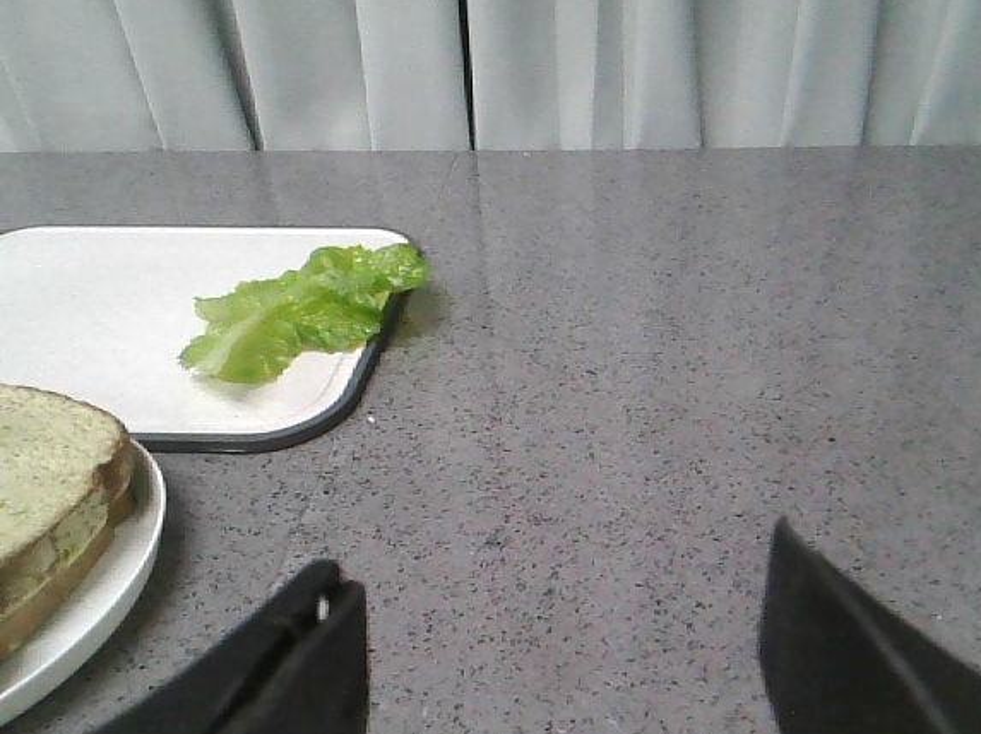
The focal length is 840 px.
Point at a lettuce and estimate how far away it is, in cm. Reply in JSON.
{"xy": [326, 305], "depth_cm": 47.6}
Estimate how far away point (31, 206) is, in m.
0.669
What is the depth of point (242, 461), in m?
0.398
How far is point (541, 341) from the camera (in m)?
0.480
